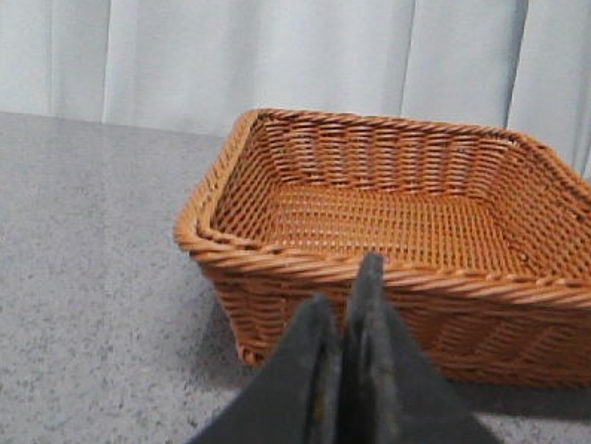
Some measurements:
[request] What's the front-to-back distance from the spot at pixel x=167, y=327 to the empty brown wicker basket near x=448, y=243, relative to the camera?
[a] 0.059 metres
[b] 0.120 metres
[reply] b
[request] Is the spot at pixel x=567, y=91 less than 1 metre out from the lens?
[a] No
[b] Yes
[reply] b
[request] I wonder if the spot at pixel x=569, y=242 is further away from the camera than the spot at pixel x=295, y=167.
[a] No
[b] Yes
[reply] a
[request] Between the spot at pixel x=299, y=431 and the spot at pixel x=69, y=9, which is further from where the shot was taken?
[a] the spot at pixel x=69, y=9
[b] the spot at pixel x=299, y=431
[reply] a
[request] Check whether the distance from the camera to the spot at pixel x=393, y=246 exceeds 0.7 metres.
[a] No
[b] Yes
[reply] a
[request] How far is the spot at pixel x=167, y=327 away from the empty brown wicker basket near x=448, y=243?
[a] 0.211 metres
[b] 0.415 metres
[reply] a
